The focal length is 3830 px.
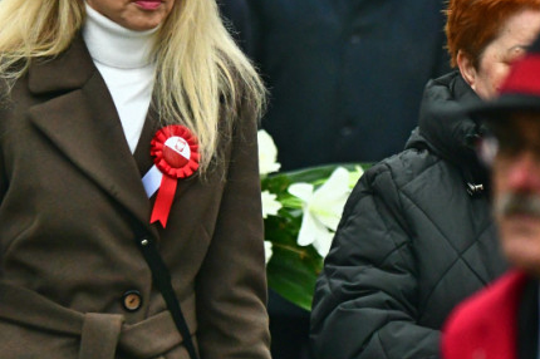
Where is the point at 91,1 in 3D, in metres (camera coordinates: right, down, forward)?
(-0.41, -0.41, 8.84)

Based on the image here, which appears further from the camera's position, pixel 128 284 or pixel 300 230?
pixel 300 230

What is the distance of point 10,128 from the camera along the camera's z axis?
843 centimetres

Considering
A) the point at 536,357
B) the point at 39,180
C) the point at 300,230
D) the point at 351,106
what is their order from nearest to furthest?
the point at 536,357 → the point at 39,180 → the point at 300,230 → the point at 351,106

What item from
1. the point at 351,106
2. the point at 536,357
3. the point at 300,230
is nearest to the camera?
the point at 536,357

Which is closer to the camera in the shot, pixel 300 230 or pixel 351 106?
pixel 300 230

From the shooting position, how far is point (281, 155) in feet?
43.7

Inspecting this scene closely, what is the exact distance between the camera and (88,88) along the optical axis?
28.3ft

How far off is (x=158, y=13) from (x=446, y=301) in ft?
3.12

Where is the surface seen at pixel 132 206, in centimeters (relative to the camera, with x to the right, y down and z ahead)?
(-30, 6, 843)

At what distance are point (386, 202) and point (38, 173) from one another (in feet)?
3.01

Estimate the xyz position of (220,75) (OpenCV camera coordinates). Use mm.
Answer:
(-118, -246, 9084)

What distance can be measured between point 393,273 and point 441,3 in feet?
16.0

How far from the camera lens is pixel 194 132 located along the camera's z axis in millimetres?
8697

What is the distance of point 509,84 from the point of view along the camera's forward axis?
18.1 feet

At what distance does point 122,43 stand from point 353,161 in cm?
451

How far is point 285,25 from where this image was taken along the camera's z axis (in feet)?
44.3

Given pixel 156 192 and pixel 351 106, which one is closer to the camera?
pixel 156 192

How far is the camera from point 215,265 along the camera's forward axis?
349 inches

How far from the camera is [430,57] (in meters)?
13.5

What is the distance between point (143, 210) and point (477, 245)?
2.57 ft

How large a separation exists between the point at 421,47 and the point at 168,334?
5.03m

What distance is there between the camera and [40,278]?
27.5ft
